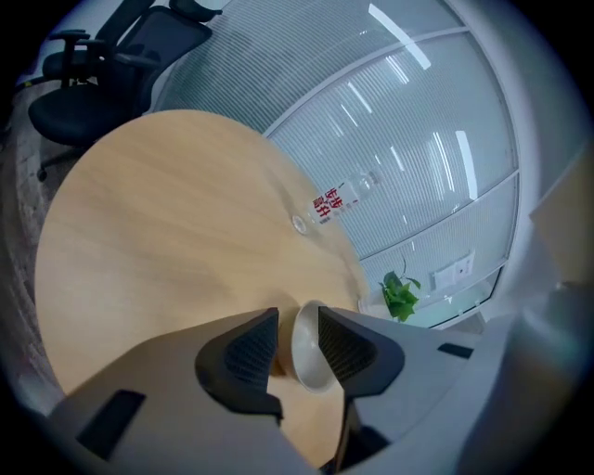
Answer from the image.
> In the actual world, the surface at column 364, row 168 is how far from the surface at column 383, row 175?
127 millimetres.
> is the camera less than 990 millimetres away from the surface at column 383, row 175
Yes.
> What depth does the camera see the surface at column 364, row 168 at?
709 millimetres.
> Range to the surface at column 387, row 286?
416 millimetres.
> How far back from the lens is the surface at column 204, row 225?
159 millimetres.
